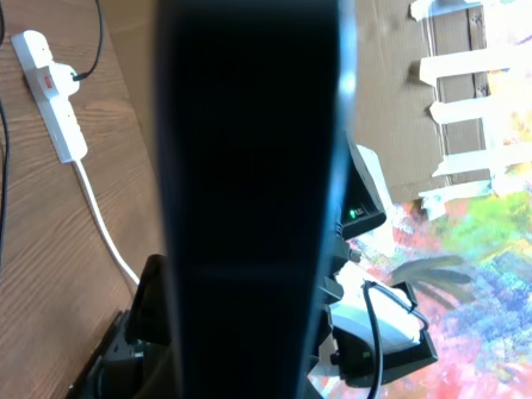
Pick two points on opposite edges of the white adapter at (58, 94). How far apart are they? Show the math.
Real size ~ 20.1 cm
Edge pixels: (33, 31), (83, 155)
Size in the image = sqrt((83 - 33)**2 + (155 - 31)**2) = 134 px
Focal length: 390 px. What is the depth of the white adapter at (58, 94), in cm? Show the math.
Distance = focal length * real size / size in the image = 390 * 20.1 / 134 = 58.5 cm
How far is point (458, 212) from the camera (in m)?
1.036
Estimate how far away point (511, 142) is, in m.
0.977
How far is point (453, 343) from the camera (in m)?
1.166
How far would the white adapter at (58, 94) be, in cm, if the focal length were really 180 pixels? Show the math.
Distance = focal length * real size / size in the image = 180 * 20.1 / 134 = 27.0 cm
